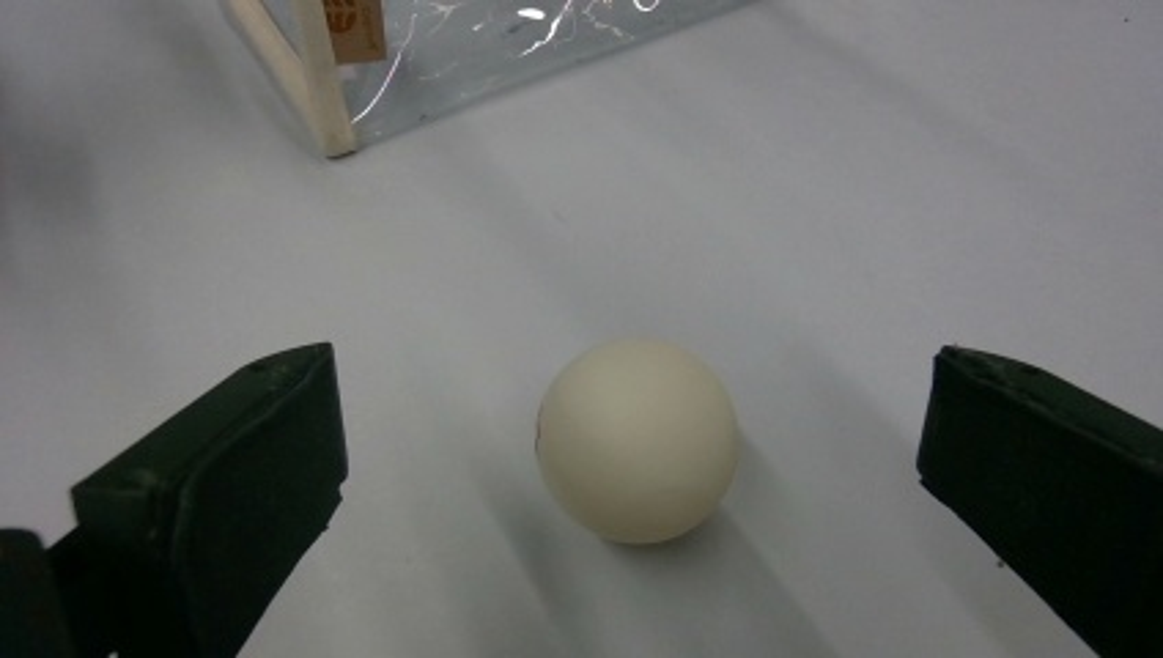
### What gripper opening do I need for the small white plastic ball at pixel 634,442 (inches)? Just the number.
1.5

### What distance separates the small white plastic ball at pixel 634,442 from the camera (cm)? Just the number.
10.2

